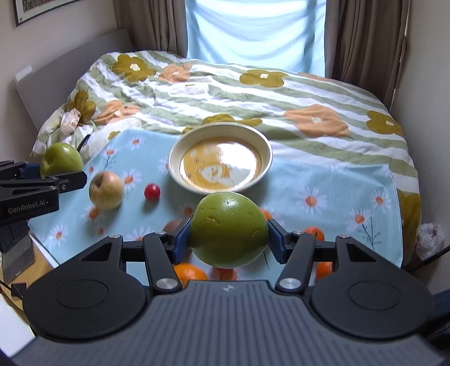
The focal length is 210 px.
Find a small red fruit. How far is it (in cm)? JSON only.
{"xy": [152, 192], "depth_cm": 35.5}
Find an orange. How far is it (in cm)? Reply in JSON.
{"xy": [186, 272], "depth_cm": 23.2}
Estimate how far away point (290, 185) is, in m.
0.37
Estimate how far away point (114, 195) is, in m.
0.33
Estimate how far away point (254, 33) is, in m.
1.32
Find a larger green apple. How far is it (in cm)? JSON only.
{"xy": [228, 233], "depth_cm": 10.9}
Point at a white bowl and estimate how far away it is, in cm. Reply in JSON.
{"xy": [230, 131], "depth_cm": 45.9}
